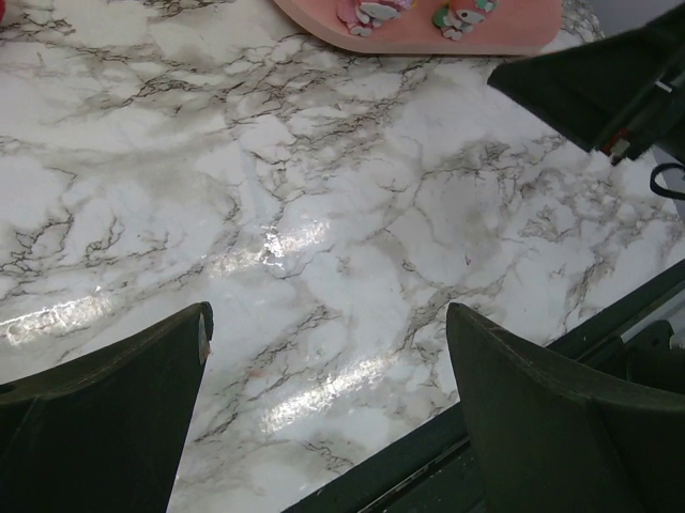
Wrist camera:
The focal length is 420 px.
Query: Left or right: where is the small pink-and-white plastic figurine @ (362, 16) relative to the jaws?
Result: right
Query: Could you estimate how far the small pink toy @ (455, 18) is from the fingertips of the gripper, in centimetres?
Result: 35.3
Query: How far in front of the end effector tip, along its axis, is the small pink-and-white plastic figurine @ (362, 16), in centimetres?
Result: 28.3
